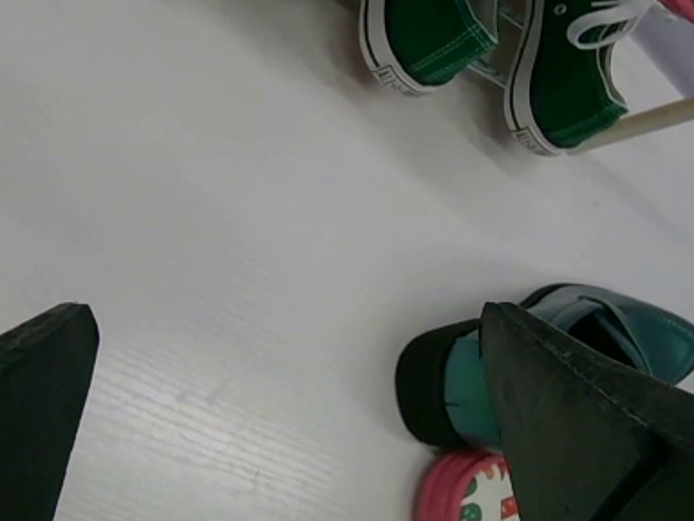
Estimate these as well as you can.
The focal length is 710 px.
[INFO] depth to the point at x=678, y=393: 9.6 centimetres
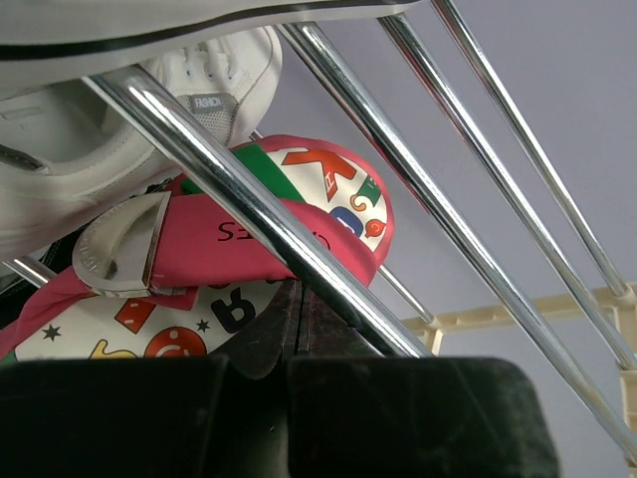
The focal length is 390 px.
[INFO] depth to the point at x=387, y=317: 11.0 centimetres
